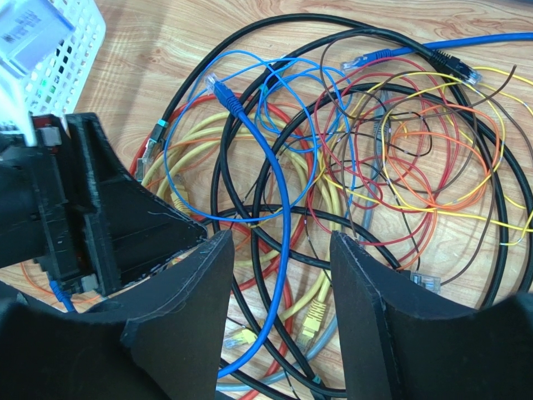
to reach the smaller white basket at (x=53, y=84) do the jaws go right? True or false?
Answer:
False.
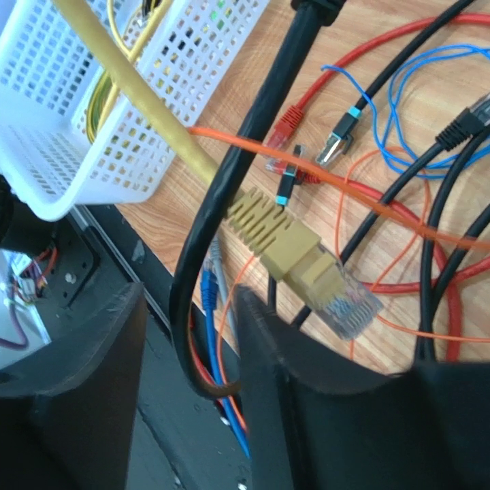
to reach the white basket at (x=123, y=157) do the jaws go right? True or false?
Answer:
False.
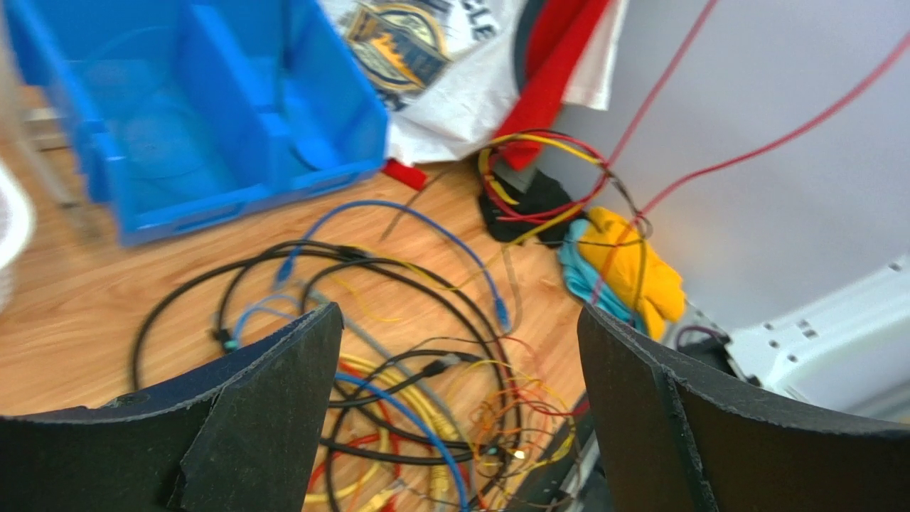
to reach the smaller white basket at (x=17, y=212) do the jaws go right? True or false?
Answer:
False.
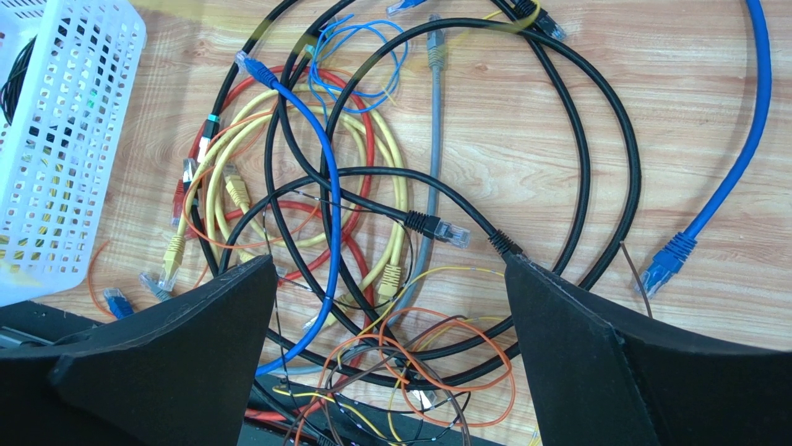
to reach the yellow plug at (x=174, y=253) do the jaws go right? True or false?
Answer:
False.
